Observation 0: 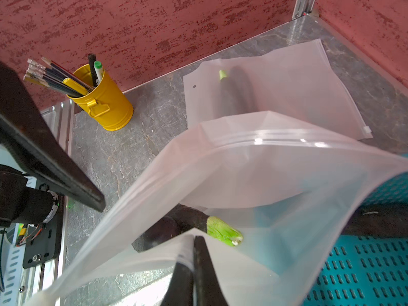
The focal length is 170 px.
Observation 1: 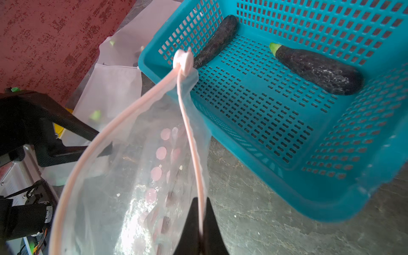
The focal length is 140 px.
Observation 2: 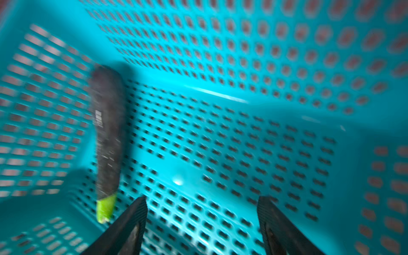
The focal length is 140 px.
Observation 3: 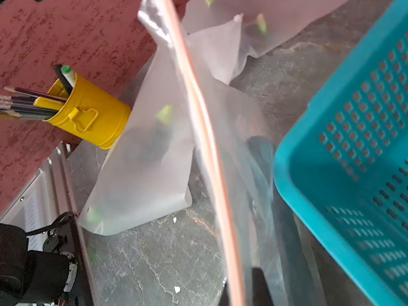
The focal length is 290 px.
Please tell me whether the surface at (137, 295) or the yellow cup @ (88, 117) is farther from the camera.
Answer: the yellow cup @ (88, 117)
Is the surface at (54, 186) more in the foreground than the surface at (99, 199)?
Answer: nope
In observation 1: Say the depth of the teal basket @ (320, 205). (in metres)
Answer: 0.125 m
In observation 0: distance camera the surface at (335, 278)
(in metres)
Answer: 0.248 m
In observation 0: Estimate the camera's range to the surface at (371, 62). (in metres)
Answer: 0.388 m
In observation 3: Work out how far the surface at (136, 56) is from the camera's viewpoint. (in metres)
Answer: 0.687 m
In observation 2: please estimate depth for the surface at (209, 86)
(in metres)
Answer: 0.162 m
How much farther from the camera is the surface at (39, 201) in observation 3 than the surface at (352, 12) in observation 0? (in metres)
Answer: 0.259 m
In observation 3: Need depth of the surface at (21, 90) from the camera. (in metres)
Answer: 0.490 m
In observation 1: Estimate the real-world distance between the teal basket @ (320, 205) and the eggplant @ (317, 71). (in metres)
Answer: 0.193 m
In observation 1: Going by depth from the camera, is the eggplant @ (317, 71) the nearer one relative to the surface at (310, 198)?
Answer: nope
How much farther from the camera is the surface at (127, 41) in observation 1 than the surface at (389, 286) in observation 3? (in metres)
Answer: 0.287 m
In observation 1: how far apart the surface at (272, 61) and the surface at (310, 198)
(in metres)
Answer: 0.247 m
